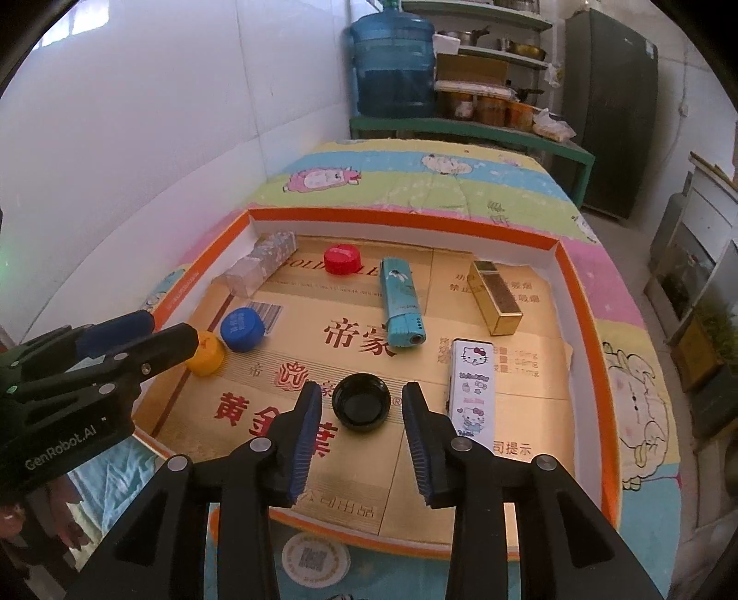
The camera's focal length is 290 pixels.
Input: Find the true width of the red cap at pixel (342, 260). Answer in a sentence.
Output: A grasp on the red cap at pixel (342, 260) requires a jaw opening of about 3.0 cm.
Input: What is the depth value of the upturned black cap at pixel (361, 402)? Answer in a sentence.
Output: Relative to the camera, the upturned black cap at pixel (361, 402) sits at a depth of 14.6 cm.
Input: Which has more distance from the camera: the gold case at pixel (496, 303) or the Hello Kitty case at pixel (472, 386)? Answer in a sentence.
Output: Of the Hello Kitty case at pixel (472, 386) and the gold case at pixel (496, 303), the more distant from the viewpoint is the gold case.
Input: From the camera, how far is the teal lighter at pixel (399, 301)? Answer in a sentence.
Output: Relative to the camera, the teal lighter at pixel (399, 301) sits at a depth of 17.9 cm.
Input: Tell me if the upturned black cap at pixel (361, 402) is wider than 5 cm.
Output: no
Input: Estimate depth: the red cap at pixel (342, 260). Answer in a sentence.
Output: The red cap at pixel (342, 260) appears at a camera distance of 22.1 cm.
